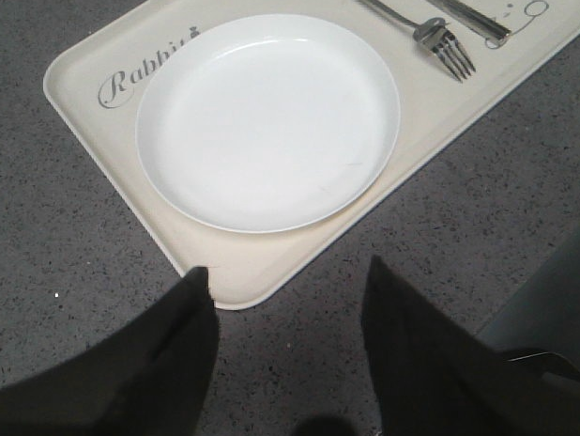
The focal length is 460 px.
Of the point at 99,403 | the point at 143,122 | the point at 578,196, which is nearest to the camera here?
the point at 99,403

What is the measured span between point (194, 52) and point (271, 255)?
17.6 cm

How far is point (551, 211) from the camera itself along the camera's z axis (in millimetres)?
290

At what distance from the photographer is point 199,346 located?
102 mm

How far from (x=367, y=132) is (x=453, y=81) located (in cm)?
7.9

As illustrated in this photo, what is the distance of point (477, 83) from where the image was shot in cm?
33.5

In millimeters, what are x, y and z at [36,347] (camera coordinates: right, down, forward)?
(-154, 78, 287)

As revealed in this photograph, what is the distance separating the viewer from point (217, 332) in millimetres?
119

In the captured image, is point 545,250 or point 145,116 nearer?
point 545,250

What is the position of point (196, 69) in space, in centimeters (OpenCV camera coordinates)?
(-7.3, -11.7, 35.8)

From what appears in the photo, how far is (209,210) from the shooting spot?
0.312 metres

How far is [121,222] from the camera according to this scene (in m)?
0.317

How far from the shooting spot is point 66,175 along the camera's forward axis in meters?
0.338

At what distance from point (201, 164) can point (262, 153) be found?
0.044 metres

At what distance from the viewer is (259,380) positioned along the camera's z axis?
0.266 m

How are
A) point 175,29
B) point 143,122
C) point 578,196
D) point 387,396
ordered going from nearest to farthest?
point 387,396 → point 578,196 → point 143,122 → point 175,29

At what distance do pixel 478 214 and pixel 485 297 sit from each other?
0.174ft

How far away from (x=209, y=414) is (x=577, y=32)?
0.371 metres

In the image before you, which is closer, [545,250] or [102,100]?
[545,250]

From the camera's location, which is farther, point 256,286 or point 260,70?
point 260,70

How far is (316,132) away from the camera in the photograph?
0.329m

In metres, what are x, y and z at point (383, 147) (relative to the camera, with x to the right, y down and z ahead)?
(0.064, -0.048, 0.311)

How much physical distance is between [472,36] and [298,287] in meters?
0.239
